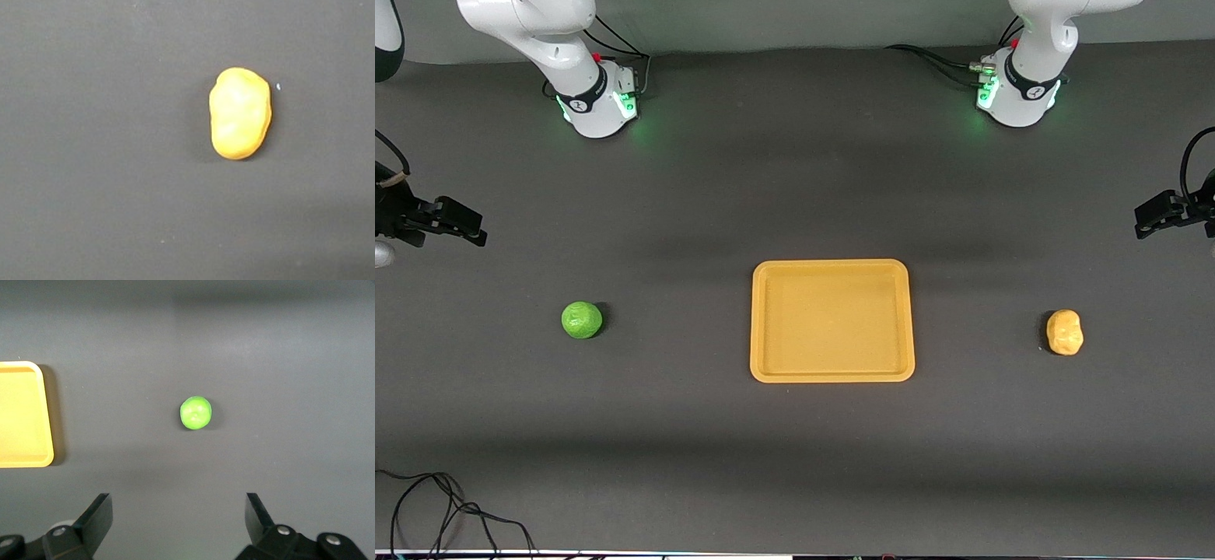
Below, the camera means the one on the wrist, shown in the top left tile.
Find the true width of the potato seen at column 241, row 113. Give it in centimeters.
6.2 cm
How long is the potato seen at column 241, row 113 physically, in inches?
3.6 in
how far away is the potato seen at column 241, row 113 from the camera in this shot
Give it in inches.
18.7 in
